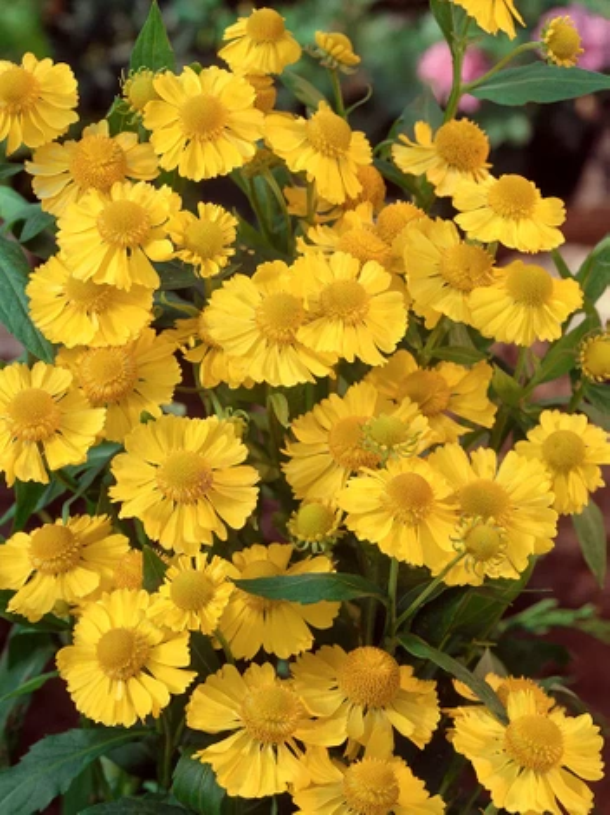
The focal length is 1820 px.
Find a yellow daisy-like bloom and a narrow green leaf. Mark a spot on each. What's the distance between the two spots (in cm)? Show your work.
Yellow daisy-like bloom: pixel (184, 481), depth: about 59.2 cm
Narrow green leaf: pixel (456, 671), depth: about 60.5 cm
Difference across the image: about 11.0 cm
Depth difference = 60.5 - 59.2 = 1.3 cm
Total distance = sqrt(difference across the image^2 + depth difference^2) = sqrt(11.0^2 + 1.3^2) = 11.1 cm
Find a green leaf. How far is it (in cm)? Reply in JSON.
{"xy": [312, 588], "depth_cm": 59.3}
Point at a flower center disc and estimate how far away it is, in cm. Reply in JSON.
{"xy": [369, 677], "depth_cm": 60.5}
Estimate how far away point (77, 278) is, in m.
0.609
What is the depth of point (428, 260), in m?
0.624
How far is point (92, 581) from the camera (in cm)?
62.0
